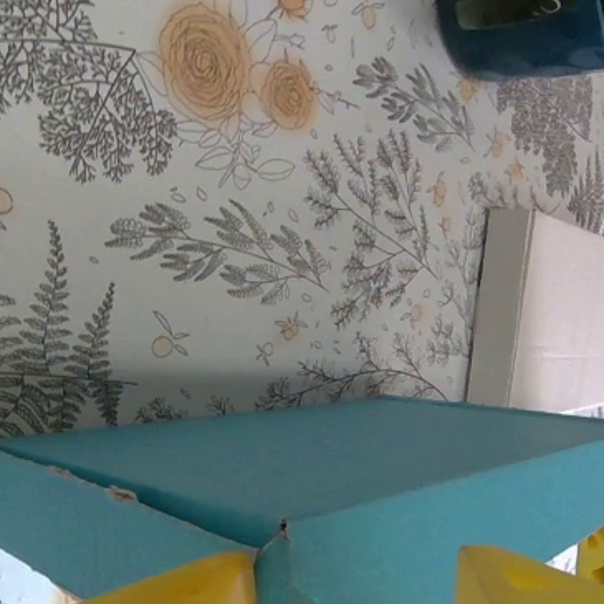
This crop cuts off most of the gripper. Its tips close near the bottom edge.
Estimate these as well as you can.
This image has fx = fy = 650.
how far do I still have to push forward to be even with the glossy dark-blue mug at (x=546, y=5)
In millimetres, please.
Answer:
Roughly 234 millimetres.
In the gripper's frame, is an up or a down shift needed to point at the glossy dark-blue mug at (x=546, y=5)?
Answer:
Up.
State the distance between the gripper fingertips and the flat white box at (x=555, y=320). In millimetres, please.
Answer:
Roughly 360 millimetres.
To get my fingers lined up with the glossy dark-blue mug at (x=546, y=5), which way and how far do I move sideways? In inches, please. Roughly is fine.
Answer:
3 inches right.
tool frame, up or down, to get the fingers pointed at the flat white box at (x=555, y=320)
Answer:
Down.
